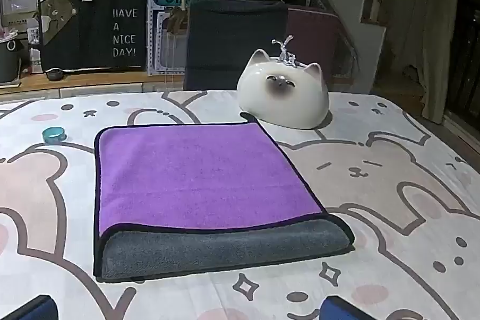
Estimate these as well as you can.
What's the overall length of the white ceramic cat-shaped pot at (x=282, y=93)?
I'd say 0.173 m.
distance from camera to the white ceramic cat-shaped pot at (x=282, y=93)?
I'd say 0.674 m.
